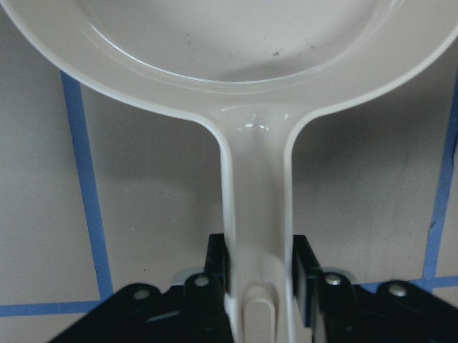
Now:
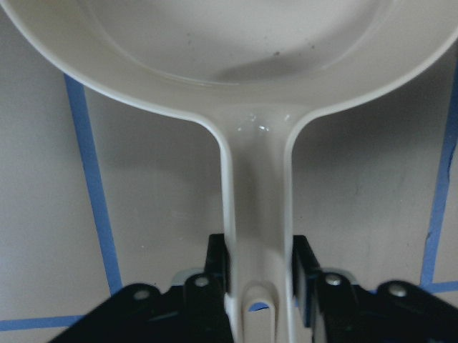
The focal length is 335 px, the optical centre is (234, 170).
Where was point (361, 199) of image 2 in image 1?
[362, 183]
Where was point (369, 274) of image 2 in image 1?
[370, 265]
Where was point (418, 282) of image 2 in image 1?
[420, 276]
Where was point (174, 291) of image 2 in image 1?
on the gripper
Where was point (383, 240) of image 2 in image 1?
[385, 229]
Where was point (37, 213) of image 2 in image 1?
[22, 189]
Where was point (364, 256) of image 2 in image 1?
[365, 245]
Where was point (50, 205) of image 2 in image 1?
[36, 181]
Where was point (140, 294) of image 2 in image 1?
on the gripper
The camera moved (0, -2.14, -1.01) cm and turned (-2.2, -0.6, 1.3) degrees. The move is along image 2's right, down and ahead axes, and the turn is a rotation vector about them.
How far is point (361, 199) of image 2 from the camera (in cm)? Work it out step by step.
In image 1: (362, 183)
Lens distortion: small
Without the rotation = (362, 183) rotated by (2.2, 0.6, -1.3) degrees = (366, 167)
Shift in y = 167 − 199 = -32 px
Pixels from centre = 167 − 170 = -3 px
Depth = (focal length × move down − pixels from centre × move ahead) / shift = (335 × (-2.14) − (-3) × (-1.01)) / (-32) = (-716.9 − 3.03) / (-32) = -719.93 / (-32) = 22.5 cm
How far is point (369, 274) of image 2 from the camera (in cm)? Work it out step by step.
In image 1: (370, 265)
Lens distortion: small
Without the rotation = (370, 265) rotated by (2.2, 0.6, -1.3) degrees = (375, 249)
Shift in y = 249 − 274 = -25 px
Pixels from centre = 249 − 170 = 79 px
Depth = (focal length × move down − pixels from centre × move ahead) / shift = (335 × (-2.14) − 79 × (-1.01)) / (-25) = (-716.9 − (-79.79)) / (-25) = -637.11 / (-25) = 25.5 cm
